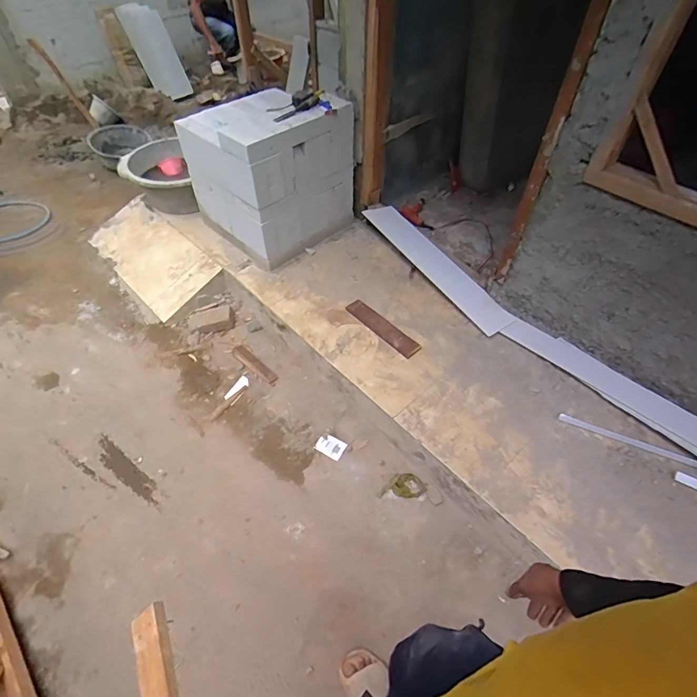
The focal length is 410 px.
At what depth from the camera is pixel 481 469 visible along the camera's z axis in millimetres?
1478

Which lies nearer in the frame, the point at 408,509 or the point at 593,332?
the point at 408,509

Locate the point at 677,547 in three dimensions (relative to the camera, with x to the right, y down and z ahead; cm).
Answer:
(103.2, 62.3, 130.0)

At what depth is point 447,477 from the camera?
58.74 inches

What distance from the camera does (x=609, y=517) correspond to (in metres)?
1.370

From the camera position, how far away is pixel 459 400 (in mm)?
1661

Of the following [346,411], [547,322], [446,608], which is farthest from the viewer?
[547,322]

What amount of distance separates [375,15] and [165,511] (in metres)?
2.038

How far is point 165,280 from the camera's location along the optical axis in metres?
2.205

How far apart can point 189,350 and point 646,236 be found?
1941 millimetres

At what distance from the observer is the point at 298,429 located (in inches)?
68.52

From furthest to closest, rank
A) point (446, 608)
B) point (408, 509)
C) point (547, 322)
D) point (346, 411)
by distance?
1. point (547, 322)
2. point (346, 411)
3. point (408, 509)
4. point (446, 608)

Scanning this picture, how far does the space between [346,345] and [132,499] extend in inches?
40.09

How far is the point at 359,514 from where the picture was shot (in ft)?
4.957

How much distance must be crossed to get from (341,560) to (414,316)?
1.079 metres

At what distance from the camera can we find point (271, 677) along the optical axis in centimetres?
120.6

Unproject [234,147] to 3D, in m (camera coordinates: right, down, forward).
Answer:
(-0.466, -0.822, 1.697)

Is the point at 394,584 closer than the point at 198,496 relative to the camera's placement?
Yes

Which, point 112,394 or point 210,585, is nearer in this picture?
point 210,585

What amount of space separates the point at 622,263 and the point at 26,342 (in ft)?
8.758

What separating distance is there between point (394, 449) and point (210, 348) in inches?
38.77

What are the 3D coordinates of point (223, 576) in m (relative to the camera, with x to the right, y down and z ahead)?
(-0.412, 0.753, 1.371)

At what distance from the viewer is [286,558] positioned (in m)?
1.401
